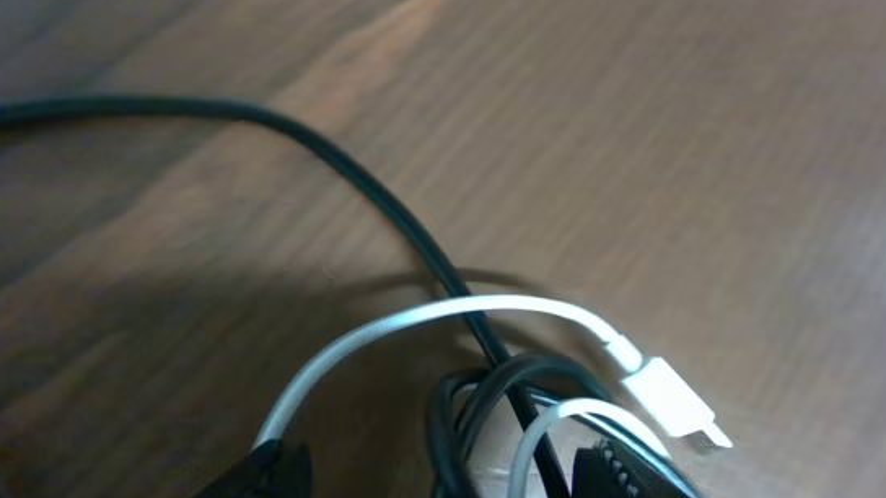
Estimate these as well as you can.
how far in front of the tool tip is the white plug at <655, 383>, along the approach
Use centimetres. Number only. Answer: 3.4
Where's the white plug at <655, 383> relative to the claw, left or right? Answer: right
